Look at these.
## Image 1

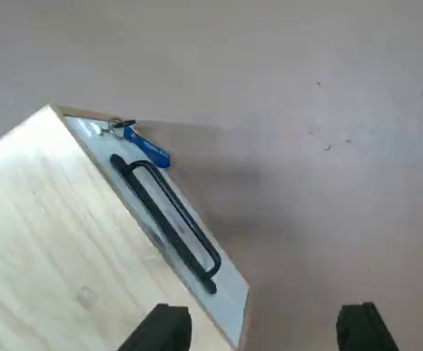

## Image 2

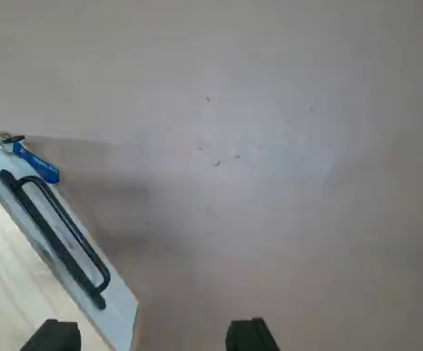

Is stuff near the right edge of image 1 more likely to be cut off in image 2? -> no
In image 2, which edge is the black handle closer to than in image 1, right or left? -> left
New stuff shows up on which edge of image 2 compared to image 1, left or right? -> right
